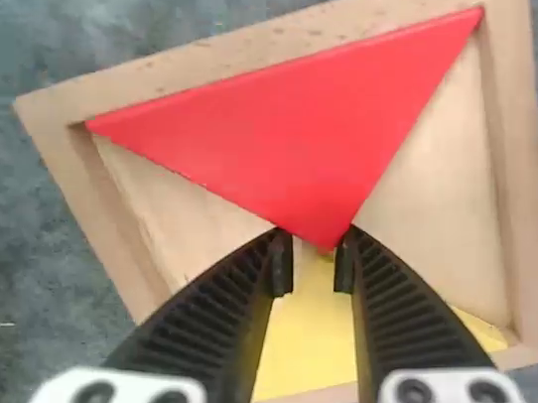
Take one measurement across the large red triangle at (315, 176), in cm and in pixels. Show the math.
True span ≈ 5.8 cm
Edge pixels: (283, 63), (335, 244)
Span in pixels = sqrt((335 - 283)^2 + (244 - 63)^2) = 188 px
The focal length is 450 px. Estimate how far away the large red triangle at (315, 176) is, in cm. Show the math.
Depth = focal length * true span / span in pixels = 450 * 5.8 / 188 = 13.9 cm
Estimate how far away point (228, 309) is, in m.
0.095
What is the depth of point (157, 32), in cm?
12.5
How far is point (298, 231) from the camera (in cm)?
13.9
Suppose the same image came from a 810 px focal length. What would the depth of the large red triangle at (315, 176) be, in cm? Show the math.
Depth = focal length * true span / span in pixels = 810 * 5.8 / 188 = 25.0 cm
